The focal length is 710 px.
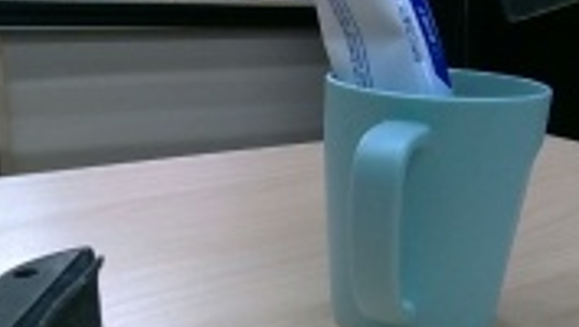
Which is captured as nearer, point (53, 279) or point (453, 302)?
point (53, 279)

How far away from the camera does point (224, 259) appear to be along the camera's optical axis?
360 millimetres

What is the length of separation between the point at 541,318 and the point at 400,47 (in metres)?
0.136

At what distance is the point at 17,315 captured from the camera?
7.7cm

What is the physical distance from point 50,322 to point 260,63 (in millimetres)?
1663

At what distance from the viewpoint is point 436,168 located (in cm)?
24.3

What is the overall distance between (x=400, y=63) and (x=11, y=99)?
4.280 feet

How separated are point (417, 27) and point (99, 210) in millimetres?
243

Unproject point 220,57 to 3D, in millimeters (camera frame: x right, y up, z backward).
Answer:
(-156, 238, -1658)

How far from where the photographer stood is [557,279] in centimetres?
34.8

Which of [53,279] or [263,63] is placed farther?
[263,63]

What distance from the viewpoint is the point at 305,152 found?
59.6cm

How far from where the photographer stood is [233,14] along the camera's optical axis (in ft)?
4.406

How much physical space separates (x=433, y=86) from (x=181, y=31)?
4.523 feet

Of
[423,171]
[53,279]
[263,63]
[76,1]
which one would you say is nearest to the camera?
[53,279]

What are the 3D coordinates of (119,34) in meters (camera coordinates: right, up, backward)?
(-0.351, 0.263, -1.512)

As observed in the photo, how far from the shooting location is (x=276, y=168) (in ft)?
1.767

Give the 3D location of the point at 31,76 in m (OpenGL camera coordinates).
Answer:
(-0.510, 0.168, -1.436)

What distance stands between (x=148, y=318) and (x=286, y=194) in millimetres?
197

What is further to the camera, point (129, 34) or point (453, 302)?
point (129, 34)

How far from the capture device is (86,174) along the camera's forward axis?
50.6 cm

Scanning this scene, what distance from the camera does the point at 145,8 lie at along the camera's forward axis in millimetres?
1255

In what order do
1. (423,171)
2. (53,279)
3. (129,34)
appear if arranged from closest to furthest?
1. (53,279)
2. (423,171)
3. (129,34)
